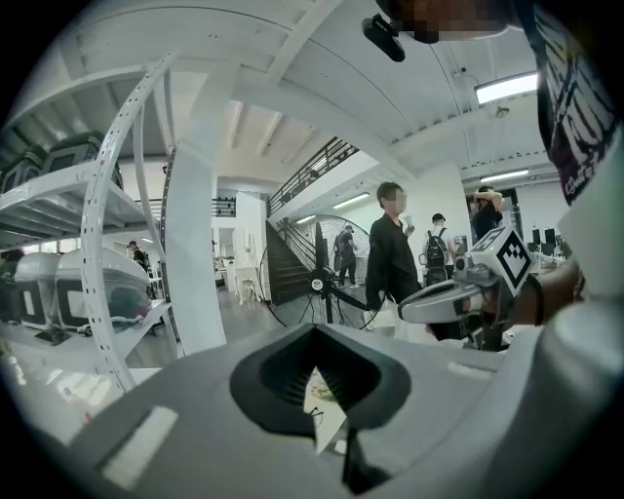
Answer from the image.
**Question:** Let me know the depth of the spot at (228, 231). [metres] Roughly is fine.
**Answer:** Roughly 4.76 m

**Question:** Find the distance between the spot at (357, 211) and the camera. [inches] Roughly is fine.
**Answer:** Roughly 150 in

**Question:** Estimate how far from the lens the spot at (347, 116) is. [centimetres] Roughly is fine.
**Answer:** Roughly 133 cm

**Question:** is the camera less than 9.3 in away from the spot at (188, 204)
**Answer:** No

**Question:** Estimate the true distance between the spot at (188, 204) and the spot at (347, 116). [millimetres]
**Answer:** Roughly 1841 mm

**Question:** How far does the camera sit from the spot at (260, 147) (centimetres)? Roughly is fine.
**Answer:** Roughly 509 cm

